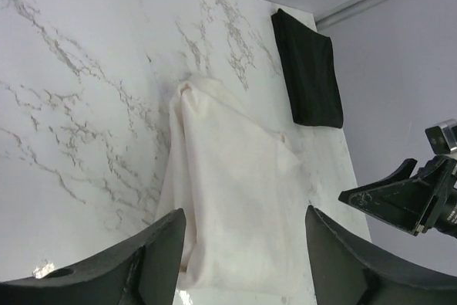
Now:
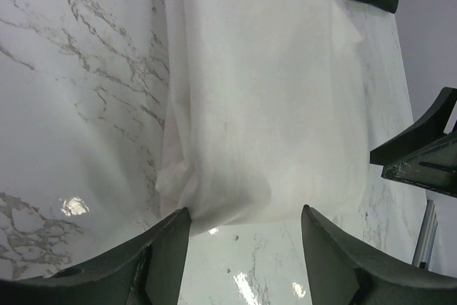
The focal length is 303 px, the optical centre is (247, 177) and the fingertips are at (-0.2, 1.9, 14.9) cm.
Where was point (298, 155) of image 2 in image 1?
[254, 244]
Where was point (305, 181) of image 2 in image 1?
[258, 262]
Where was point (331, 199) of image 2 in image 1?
[275, 279]
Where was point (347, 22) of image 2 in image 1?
[288, 152]
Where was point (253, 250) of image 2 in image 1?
out of view
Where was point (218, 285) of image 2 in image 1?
out of view
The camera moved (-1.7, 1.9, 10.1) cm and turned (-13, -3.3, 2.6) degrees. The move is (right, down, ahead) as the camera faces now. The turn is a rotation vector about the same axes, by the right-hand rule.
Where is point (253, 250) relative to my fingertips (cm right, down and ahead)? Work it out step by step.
Same point in image 1: out of view, so can't triangulate
Depth ≈ 22.7 cm
Right of the camera = (x - centre x) · depth / focal length = (253 - 247) · 22.7 / 303 = 0.4 cm
Down from the camera = (y - centre y) · depth / focal length = (250 - 177) · 22.7 / 303 = 5.5 cm
From the fingertips = (right, down, depth) - fingertips = (0.4, 5.5, 22.7) - (-0.2, 1.9, 14.9) = (0.6, 3.6, 7.8) cm
Between the fingers? no
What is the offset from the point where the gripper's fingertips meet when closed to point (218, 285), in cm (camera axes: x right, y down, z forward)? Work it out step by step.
Same point in image 1: out of view, so can't triangulate
Depth ≈ 19.8 cm
Right of the camera = (x - centre x) · depth / focal length = (218 - 247) · 19.8 / 303 = -1.9 cm
Down from the camera = (y - centre y) · depth / focal length = (285 - 177) · 19.8 / 303 = 7.1 cm
From the fingertips = (right, down, depth) - fingertips = (-1.9, 7.1, 19.8) - (-0.2, 1.9, 14.9) = (-1.7, 5.2, 4.9) cm
Between the fingers? no
